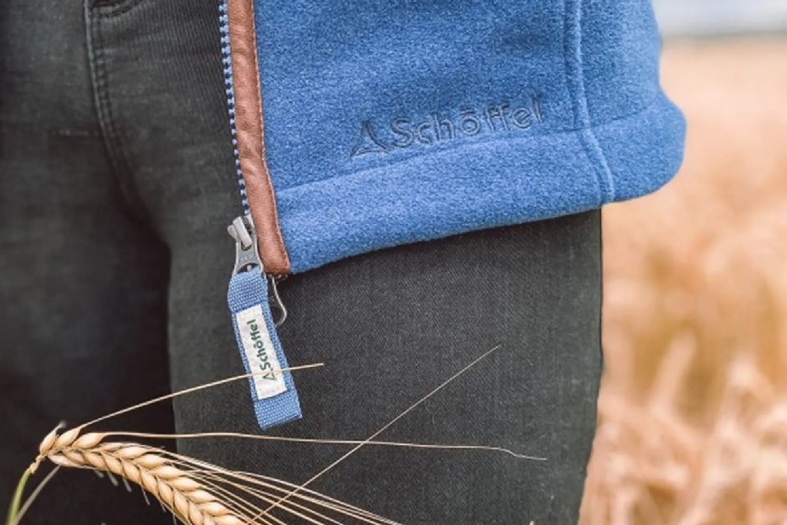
(1) Is pixel 464,380 at less than 50 cm from the camera?
Solution: no
(2) What is the depth value of the schöffel logo embroidery near 448,126? A rough figure will do. Answer in a sentence.
Solution: The camera is 73 cm from the schöffel logo embroidery near 448,126.
(3) What distance is the white label tag near 259,352 from the camera at? A rough figure will do. Answer in a sentence.
Solution: The white label tag near 259,352 sits about 74 cm away.
(4) Measure the straight-line distance from the white label tag near 259,352 to the wheat ear near 171,497. A rough figure will do. Answer in a sentence.
Solution: The distance is about 8 cm.
(5) What distance separates pixel 418,104 from the camera? A rough figure will do. Tell me briefly.
Solution: Around 74 cm.
(6) In this picture, how far from the camera is the wheat ear near 171,497? A rough figure will do. Answer in a sentence.
Solution: It's 69 cm away.
